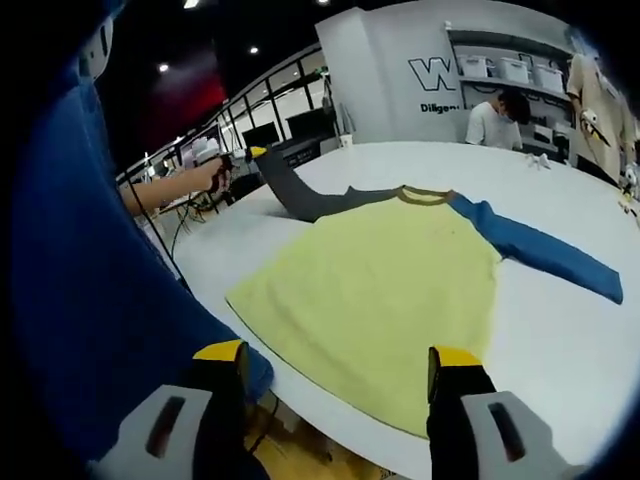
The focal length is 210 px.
1. How far does the spot at (x=404, y=215) lie from the point of view of this shot (cm)? No need to be exact.
About 39 cm from the camera.
2. Between the grey sleeve at (x=299, y=194) and the yellow garment at (x=380, y=300), what's the distance (cm)? No need to be exact.
~38 cm
3. When you look at this photo, can you tell me which of the two, the yellow garment at (x=380, y=300) or the grey sleeve at (x=299, y=194), is positioned farther away from the camera that took it?
The grey sleeve, I'd say.
4. Report the depth value at the spot at (x=322, y=262). Give it in cm. No need to be exact.
34 cm or so.
5. When you look at this picture and think about how far things are from the camera, which would you say is nearer, the spot at (x=404, y=341) or the spot at (x=447, y=169)?
The spot at (x=404, y=341) sits closer.
6. Quick check: how far is the spot at (x=271, y=281) from the spot at (x=356, y=113) (cm)? No need to be exact.
~277 cm
7. Find out if the spot at (x=356, y=113) is farther than 140 cm from the camera
Answer yes or no.
yes
